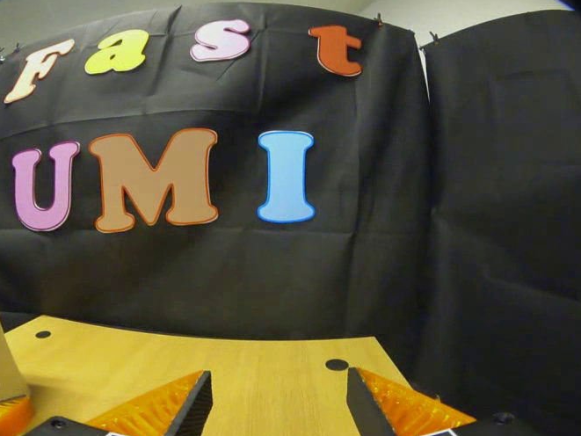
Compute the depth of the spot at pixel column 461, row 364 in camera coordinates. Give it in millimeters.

around 648 millimeters

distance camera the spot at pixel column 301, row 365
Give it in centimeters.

around 58.5 centimeters

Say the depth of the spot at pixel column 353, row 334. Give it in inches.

around 31.9 inches

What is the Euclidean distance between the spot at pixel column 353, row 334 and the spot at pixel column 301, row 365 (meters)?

around 0.284 meters

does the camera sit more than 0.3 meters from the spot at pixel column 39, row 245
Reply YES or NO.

YES

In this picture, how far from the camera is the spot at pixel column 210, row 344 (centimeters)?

around 66.1 centimeters

